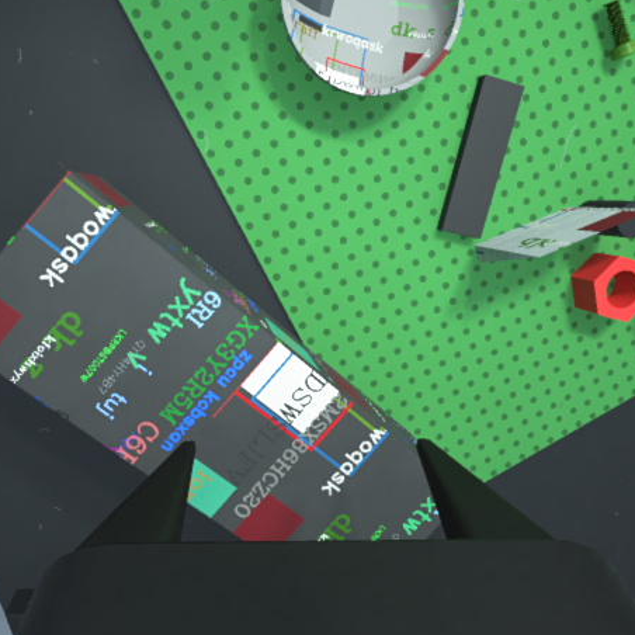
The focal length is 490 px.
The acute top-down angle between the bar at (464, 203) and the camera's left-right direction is 76°.
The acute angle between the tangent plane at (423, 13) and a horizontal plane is 32°.
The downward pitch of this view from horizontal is 71°.
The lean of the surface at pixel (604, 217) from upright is 0°.
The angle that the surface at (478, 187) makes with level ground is 0°.
